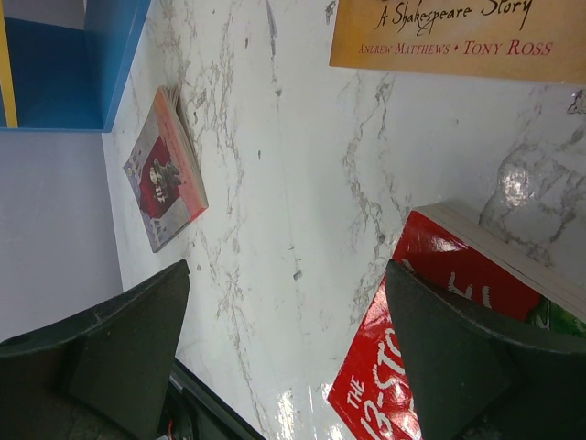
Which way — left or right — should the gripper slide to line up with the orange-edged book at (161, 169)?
Left.
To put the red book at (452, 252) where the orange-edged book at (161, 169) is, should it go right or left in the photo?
Left.
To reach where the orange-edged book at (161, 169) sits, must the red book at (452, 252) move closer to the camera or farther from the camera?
Farther.
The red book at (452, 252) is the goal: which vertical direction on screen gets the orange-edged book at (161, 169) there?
Down.
